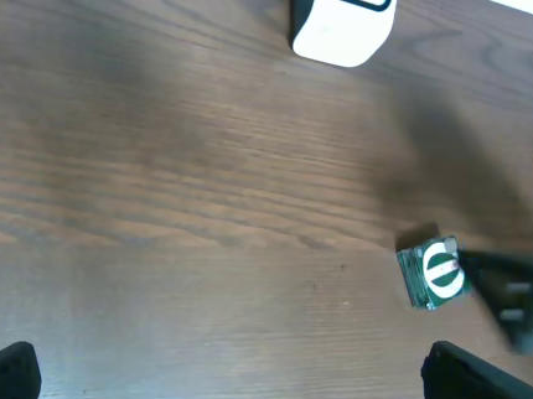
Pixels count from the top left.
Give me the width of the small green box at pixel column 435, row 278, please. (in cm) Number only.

6.0

